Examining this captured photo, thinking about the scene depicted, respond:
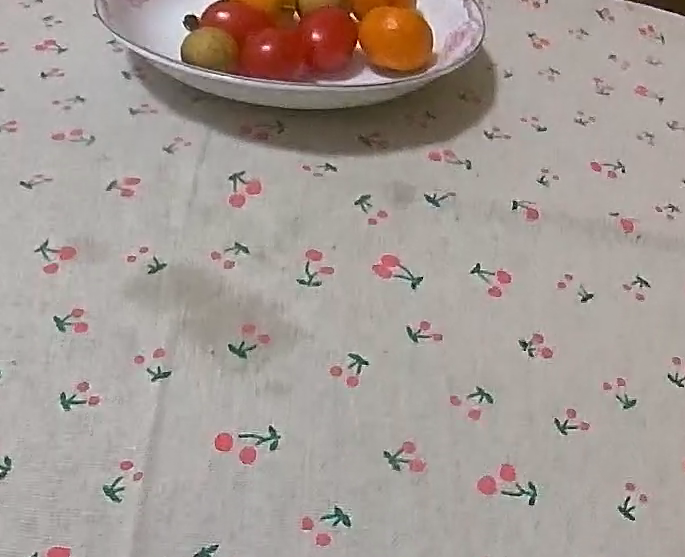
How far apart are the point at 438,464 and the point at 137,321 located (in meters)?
0.108

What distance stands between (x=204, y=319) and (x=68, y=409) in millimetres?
55

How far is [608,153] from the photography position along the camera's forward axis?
1.132ft

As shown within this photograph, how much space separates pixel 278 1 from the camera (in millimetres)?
346

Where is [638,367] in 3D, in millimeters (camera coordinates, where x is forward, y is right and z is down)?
(260, 110, 28)

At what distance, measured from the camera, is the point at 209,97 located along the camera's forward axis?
1.094ft

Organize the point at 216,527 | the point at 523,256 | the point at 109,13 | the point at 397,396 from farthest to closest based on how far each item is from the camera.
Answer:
the point at 109,13 > the point at 523,256 > the point at 397,396 > the point at 216,527

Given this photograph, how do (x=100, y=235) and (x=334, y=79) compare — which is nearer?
(x=100, y=235)

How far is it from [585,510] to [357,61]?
0.756ft

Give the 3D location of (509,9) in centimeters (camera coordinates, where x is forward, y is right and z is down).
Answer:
(42.9, 10.6, -16.4)

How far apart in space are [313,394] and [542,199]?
144mm

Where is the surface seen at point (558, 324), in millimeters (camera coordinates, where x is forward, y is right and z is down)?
(267, 80, 14)

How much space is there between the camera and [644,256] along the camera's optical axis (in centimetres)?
30.0

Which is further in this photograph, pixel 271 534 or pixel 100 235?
pixel 100 235

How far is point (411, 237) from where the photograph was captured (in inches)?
11.23

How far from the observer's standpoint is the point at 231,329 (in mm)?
245

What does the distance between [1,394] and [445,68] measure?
215 millimetres

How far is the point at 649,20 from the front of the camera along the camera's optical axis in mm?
449

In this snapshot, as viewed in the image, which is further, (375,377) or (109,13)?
(109,13)

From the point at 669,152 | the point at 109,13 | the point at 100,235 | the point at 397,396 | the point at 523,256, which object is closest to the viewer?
the point at 397,396

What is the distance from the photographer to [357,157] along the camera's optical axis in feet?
1.034

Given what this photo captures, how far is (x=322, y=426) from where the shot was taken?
22.5 cm

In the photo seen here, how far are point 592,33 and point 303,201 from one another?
0.253 meters
